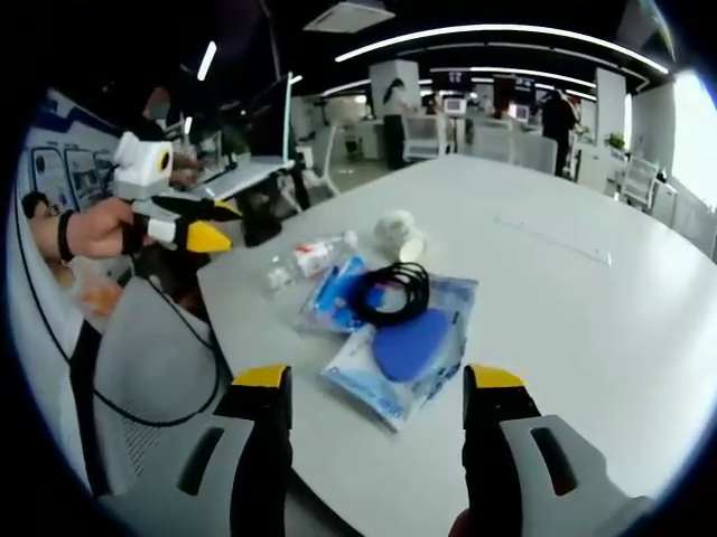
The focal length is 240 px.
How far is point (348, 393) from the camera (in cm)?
22.6
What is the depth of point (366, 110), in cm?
408.7
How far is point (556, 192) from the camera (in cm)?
59.1
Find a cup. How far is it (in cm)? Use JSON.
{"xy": [397, 232], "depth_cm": 38.2}
